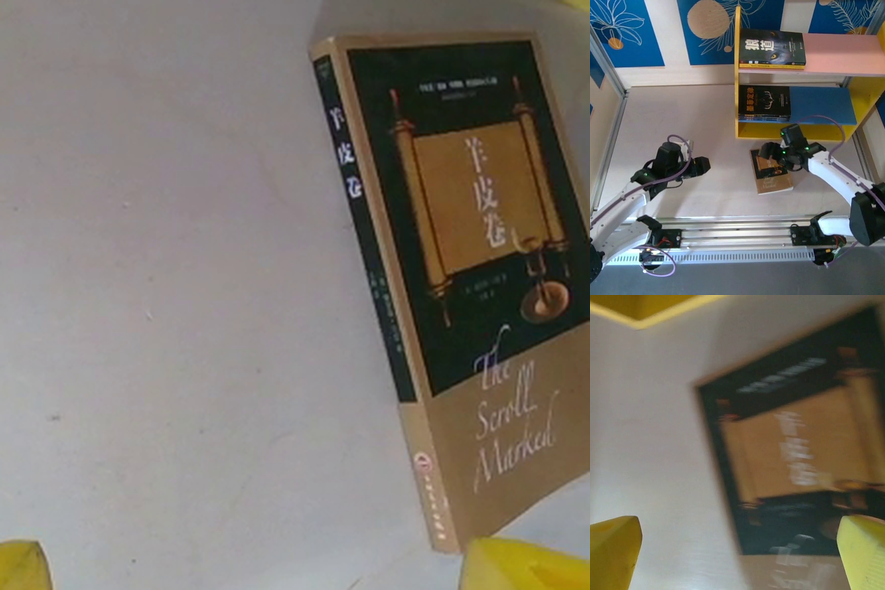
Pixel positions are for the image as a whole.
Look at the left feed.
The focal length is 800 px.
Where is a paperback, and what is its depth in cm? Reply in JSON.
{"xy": [485, 275], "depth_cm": 34.2}
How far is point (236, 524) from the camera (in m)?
0.26
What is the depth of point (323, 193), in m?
0.31
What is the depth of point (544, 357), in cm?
35.9
